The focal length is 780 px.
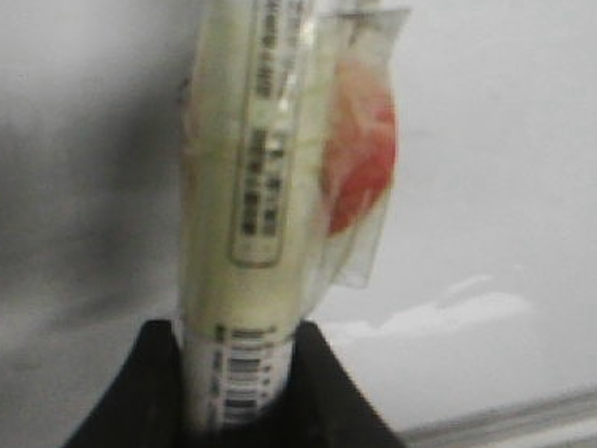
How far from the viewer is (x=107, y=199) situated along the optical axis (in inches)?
5.35

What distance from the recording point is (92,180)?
0.133 meters

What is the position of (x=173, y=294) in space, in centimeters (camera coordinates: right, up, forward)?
(-2.4, -1.4, 15.0)

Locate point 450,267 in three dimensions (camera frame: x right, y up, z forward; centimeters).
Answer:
(3.0, -0.8, 16.0)

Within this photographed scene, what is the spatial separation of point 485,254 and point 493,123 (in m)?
0.029

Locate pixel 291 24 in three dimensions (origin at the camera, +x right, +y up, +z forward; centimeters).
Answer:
(-0.1, 2.1, 8.1)

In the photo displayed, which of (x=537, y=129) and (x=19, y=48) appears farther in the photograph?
(x=537, y=129)

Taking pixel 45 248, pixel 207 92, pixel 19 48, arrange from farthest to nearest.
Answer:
pixel 45 248
pixel 19 48
pixel 207 92

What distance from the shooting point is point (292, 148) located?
8.7cm

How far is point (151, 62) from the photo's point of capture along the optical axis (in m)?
0.124

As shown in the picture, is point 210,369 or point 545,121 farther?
point 545,121

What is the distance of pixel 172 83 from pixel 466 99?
0.052 m

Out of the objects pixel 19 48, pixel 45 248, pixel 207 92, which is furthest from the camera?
pixel 45 248

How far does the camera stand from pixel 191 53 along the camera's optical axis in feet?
0.407

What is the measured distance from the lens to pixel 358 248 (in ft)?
0.366

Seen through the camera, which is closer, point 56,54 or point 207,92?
point 207,92

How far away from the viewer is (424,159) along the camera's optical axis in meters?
0.145

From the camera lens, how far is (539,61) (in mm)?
140

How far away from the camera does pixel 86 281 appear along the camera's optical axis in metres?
0.144

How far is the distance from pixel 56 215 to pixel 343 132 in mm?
64

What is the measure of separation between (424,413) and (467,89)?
7.9cm

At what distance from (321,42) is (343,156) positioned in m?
0.017

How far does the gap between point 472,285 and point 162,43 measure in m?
0.081
